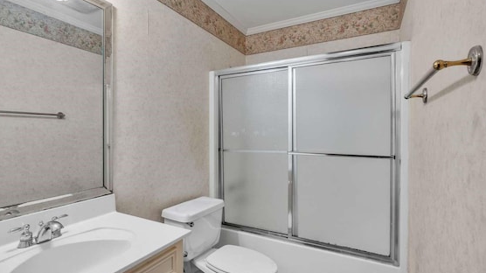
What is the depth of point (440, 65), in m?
0.570
